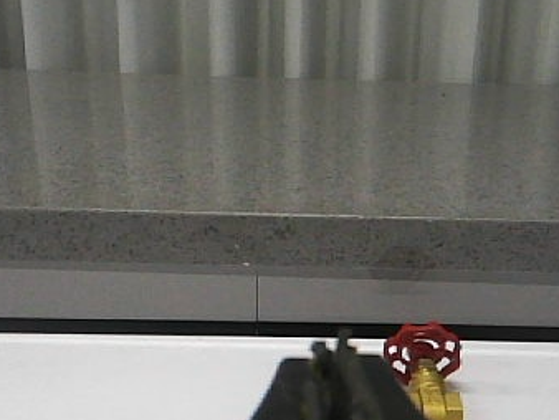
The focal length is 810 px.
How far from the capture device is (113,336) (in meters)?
0.610

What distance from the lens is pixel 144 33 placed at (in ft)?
3.742

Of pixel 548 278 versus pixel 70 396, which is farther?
pixel 548 278

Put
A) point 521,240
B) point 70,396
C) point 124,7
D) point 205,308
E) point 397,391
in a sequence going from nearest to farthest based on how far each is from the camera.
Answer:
1. point 397,391
2. point 70,396
3. point 521,240
4. point 205,308
5. point 124,7

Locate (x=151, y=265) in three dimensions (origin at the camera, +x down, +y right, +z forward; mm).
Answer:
(40, -93, 596)

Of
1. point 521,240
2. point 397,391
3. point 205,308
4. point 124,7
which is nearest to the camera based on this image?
point 397,391

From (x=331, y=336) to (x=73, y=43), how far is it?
71.4 centimetres

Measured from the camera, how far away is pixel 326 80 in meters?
1.165

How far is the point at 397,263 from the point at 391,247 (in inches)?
0.57

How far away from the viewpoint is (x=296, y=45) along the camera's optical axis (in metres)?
1.145

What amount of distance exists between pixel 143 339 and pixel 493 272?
0.262 meters

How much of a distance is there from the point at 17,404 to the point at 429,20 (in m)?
0.808

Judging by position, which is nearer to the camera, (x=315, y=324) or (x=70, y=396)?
(x=70, y=396)

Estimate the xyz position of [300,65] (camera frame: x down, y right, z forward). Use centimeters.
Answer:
(-20.5, 3.0, 115.5)

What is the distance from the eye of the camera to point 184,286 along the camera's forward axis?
607 millimetres

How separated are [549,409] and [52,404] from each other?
31.7 centimetres

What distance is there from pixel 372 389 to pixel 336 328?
510 mm

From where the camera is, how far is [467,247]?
22.60 inches

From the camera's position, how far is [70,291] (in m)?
0.614

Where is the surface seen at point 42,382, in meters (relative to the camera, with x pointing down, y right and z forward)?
(0.115, -0.157, 0.549)

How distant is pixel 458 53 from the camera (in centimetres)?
113.7

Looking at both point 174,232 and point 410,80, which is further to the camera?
point 410,80

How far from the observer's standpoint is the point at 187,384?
542mm
